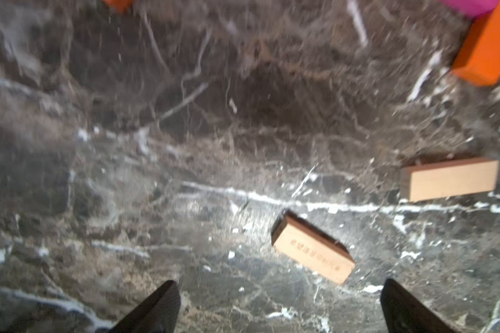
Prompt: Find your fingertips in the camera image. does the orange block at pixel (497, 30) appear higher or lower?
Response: Higher

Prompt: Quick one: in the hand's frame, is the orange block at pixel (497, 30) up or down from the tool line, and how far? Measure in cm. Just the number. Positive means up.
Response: 10.7

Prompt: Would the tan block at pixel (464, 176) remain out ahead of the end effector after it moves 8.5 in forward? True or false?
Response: False

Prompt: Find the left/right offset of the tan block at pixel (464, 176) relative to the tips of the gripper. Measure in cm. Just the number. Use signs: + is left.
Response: -15.6

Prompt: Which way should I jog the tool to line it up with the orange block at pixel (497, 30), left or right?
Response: right

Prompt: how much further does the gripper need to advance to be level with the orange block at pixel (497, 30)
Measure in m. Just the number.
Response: 0.111

